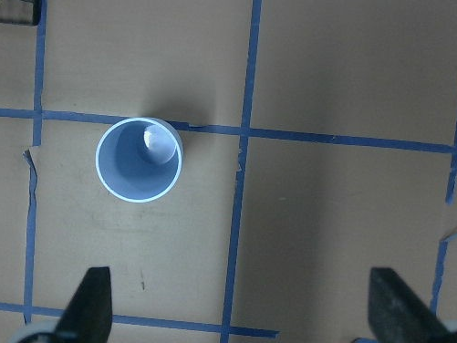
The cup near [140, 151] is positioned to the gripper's left.
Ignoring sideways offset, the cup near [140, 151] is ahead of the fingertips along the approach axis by 32.5 cm.
